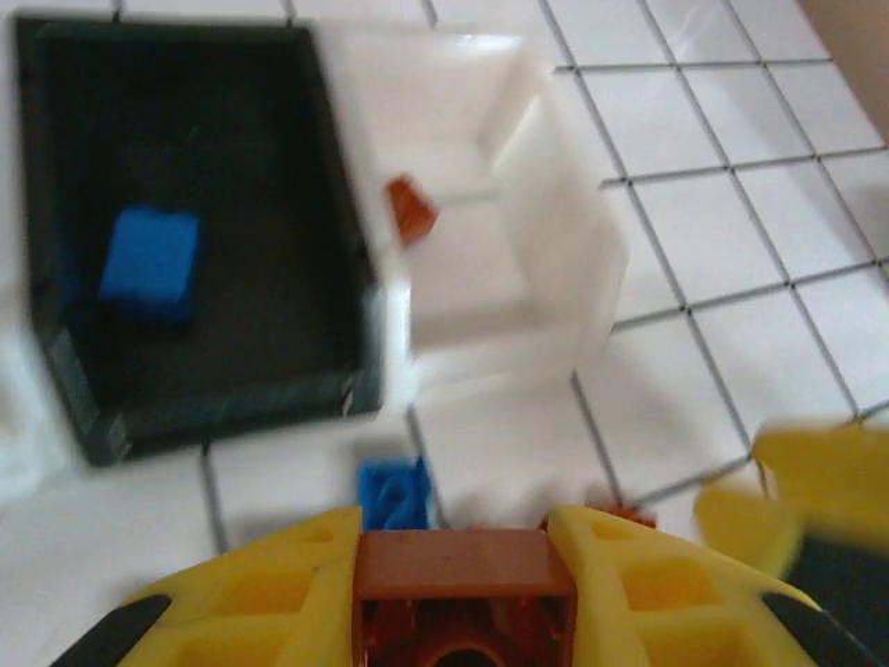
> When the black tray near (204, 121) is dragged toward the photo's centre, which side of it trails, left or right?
left
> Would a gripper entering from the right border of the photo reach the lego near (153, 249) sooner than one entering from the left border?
no
